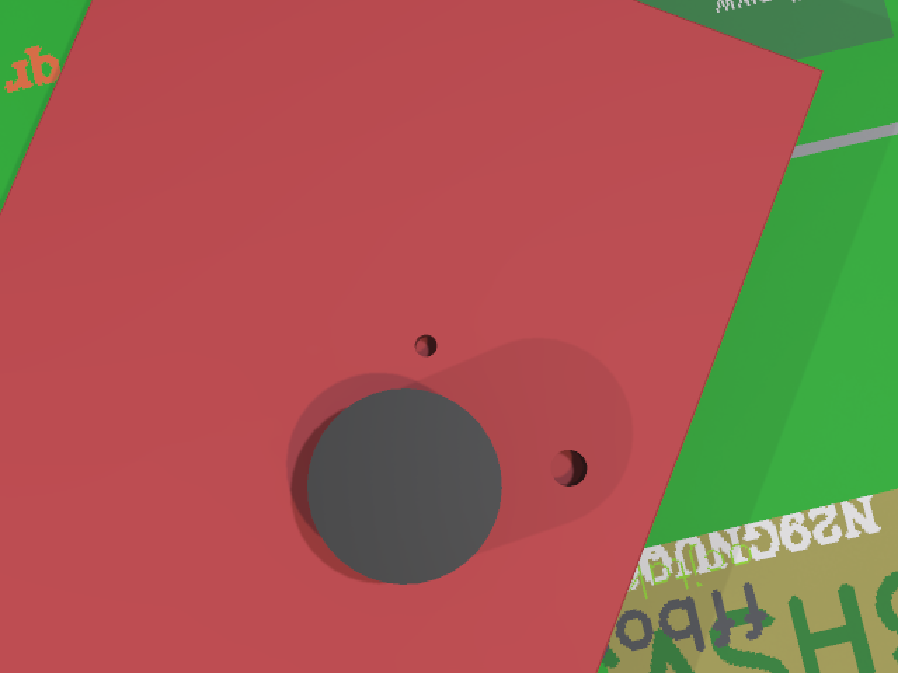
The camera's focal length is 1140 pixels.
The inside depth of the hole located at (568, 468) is 1 cm.
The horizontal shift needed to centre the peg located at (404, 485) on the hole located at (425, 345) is 3 cm.
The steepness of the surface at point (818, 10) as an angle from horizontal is 0 deg.
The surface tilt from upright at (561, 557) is 90 deg.
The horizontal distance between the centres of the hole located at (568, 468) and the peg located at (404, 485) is 4 cm.
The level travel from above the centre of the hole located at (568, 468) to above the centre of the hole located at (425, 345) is 4 cm.
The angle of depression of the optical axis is 85 deg.
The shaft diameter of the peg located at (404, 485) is 4 cm.
